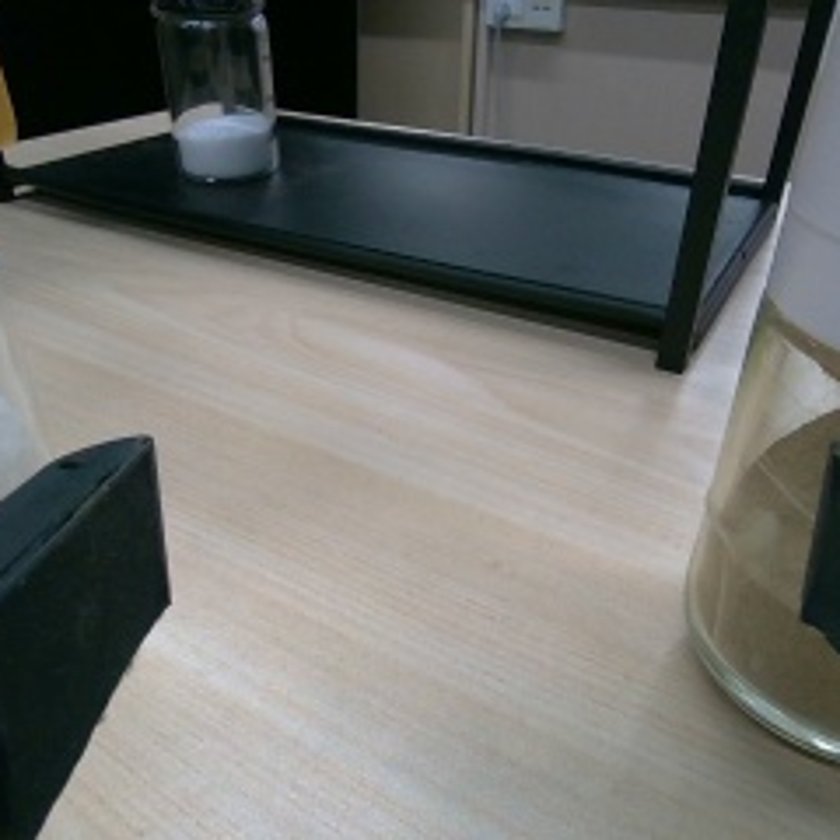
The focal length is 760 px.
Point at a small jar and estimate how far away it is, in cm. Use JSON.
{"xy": [229, 155], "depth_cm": 42.3}
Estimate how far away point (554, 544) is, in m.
0.195
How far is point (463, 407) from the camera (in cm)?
25.0
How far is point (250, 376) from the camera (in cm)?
26.7
